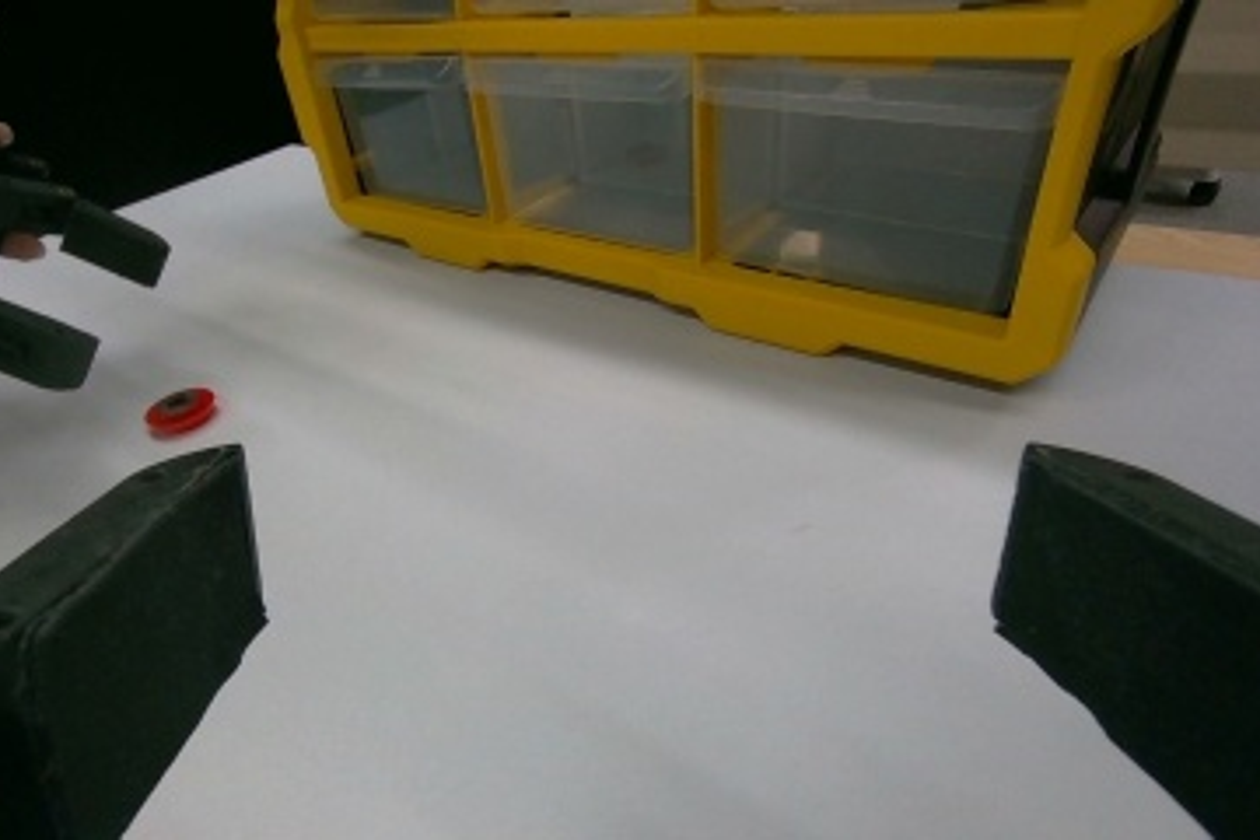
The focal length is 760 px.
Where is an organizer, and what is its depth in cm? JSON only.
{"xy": [841, 169], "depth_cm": 27.0}
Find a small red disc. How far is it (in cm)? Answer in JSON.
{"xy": [183, 411], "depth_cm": 31.6}
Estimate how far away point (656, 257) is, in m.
0.333
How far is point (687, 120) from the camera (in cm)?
29.6
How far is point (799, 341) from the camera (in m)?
0.296
